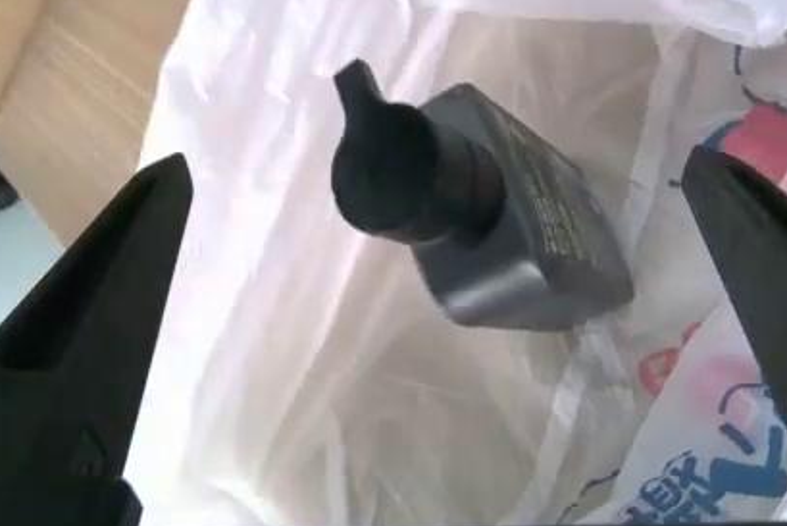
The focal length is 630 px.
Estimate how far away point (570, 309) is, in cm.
19.8
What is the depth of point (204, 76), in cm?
19.2
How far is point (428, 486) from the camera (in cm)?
25.2
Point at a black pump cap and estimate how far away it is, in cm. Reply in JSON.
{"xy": [418, 189], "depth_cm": 14.4}
